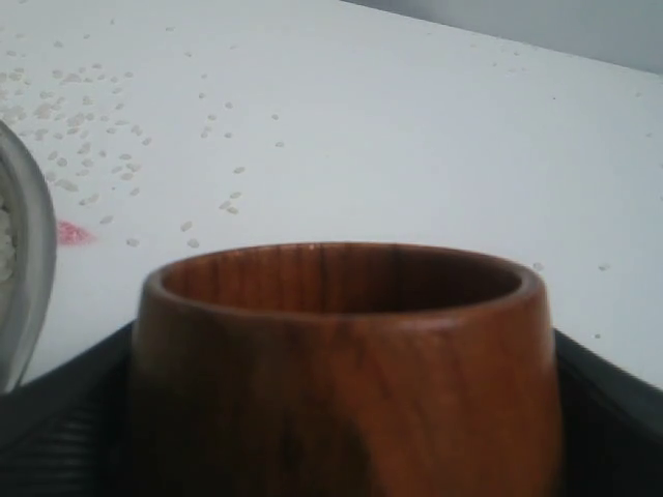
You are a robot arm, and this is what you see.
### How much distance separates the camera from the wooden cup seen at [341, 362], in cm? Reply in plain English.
The wooden cup seen at [341, 362] lies at roughly 6.5cm from the camera.

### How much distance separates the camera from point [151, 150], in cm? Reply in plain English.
Point [151, 150] sits 22.8cm from the camera.

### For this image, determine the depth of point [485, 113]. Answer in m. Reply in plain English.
In camera coordinates, point [485, 113] has a depth of 0.309m.

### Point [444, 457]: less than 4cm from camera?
no

